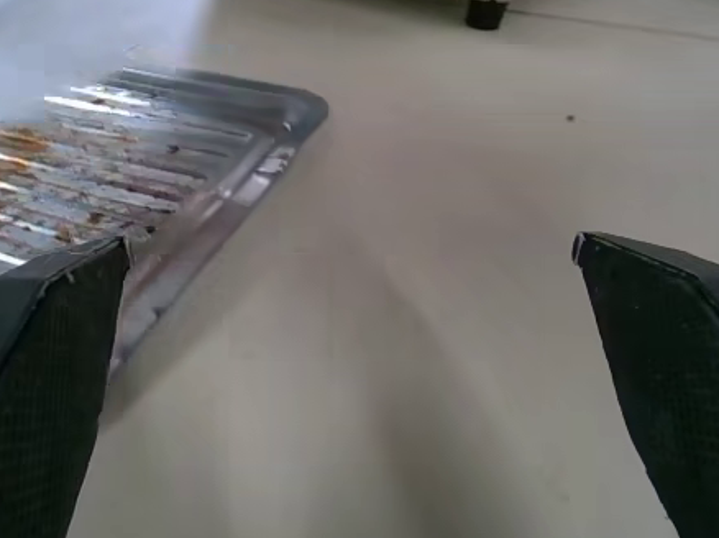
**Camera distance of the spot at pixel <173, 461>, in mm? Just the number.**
120

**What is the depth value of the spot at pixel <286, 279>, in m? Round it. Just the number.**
0.16

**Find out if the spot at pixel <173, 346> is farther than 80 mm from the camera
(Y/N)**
Y

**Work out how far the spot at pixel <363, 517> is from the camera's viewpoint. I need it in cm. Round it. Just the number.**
11

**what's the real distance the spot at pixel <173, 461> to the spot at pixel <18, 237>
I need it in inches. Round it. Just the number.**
3

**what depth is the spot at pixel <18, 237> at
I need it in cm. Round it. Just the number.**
16

